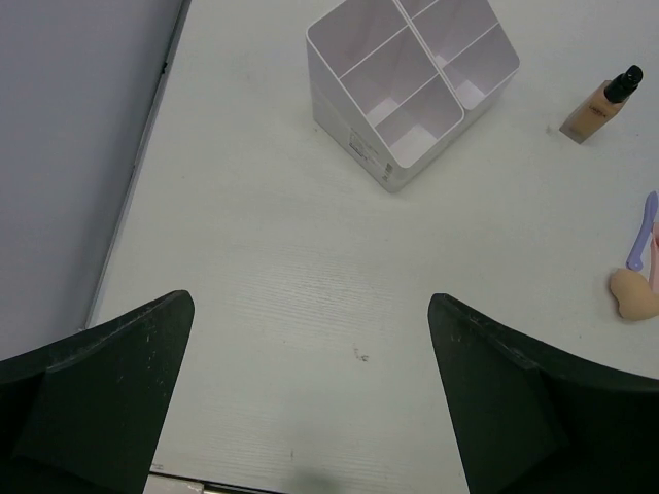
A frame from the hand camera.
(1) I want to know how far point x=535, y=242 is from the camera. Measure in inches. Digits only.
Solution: 17.6
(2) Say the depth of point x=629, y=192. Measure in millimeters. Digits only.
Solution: 460
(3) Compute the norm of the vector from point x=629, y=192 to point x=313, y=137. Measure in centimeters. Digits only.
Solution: 37.3
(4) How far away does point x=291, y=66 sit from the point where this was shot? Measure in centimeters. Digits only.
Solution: 50.1
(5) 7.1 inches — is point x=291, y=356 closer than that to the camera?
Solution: No.
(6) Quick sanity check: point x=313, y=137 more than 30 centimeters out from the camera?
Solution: Yes.
